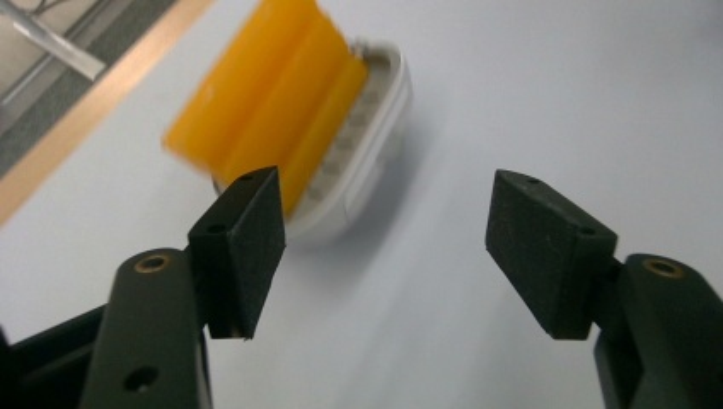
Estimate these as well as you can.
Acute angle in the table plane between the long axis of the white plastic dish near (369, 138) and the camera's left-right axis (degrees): 72 degrees
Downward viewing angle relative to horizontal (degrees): 68 degrees
